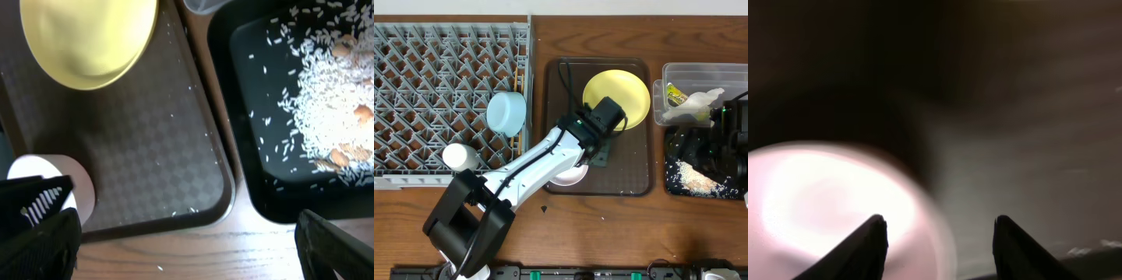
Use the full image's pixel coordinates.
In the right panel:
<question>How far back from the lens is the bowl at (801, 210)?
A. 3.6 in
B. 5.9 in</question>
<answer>B</answer>
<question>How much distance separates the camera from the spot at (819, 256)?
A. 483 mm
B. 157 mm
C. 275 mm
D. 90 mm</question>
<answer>B</answer>
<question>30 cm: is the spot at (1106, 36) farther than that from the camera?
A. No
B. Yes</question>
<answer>A</answer>
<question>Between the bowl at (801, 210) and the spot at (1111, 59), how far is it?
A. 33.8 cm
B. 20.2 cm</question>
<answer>B</answer>
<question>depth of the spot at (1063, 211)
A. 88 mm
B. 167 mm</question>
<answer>B</answer>
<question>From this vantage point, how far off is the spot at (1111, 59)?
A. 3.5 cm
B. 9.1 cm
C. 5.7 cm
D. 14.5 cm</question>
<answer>D</answer>
